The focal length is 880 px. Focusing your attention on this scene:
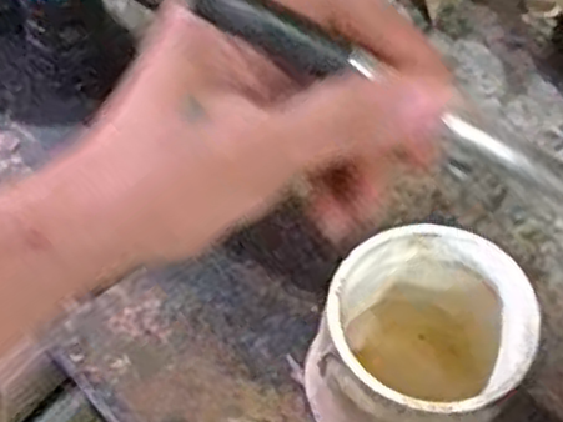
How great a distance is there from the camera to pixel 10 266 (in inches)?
11.76

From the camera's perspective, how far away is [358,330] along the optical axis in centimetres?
48.7

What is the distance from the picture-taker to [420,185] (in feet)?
1.943

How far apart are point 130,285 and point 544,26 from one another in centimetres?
35.3

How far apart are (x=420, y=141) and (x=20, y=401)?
2.417 ft

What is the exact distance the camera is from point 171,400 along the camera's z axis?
1.674 ft

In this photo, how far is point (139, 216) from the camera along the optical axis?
0.960 feet

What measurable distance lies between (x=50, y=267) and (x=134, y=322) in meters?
0.229

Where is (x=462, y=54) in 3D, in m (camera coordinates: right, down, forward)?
(0.128, -0.111, 0.653)

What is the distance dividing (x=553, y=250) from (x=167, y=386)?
10.21 inches

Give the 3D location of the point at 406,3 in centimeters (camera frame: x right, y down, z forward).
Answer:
(9.1, -15.3, 67.4)

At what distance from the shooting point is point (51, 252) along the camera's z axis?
29.7cm

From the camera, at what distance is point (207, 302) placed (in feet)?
1.755

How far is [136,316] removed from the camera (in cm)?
52.7

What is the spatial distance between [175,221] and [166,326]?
9.50 inches

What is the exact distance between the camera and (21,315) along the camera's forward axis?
31.6 cm

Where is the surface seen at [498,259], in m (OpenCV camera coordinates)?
(0.103, 0.024, 0.430)

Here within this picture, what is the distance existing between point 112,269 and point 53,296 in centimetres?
2.4
